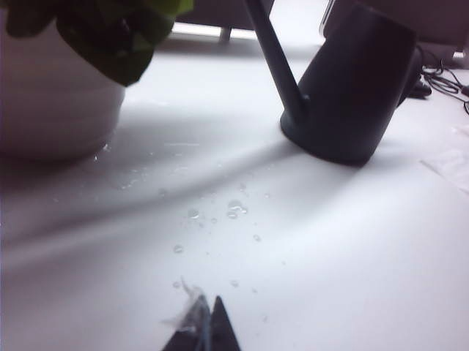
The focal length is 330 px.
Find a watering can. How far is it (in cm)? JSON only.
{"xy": [365, 69], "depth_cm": 37.9}
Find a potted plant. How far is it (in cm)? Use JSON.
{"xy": [70, 95], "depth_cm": 25.5}
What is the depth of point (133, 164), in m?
0.328
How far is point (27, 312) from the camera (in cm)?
19.8
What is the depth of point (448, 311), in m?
0.286
